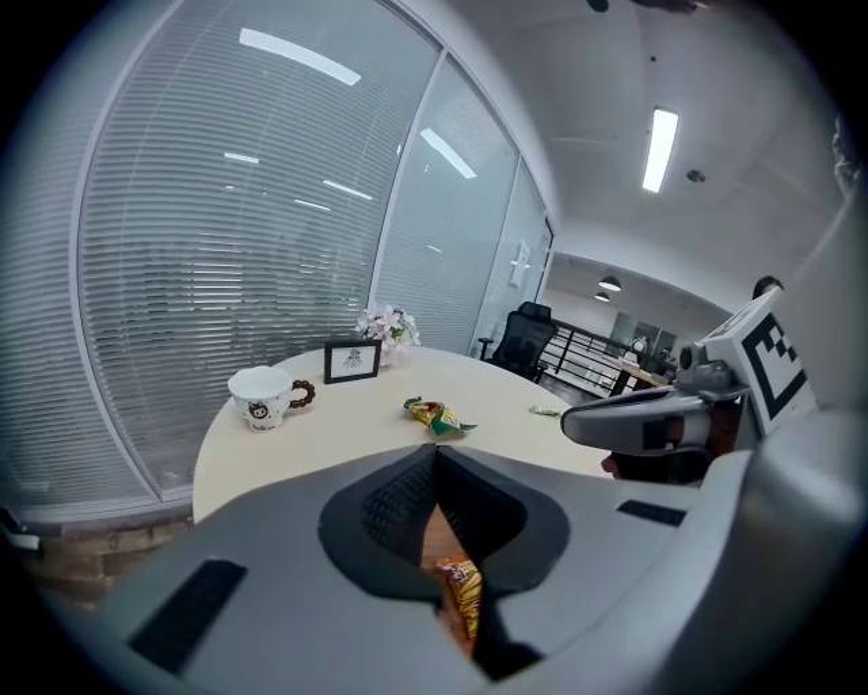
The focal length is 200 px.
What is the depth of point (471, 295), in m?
1.518
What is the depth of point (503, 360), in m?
2.026
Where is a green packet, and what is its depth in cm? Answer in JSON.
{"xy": [431, 413], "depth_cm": 40.8}
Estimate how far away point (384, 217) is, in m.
0.776
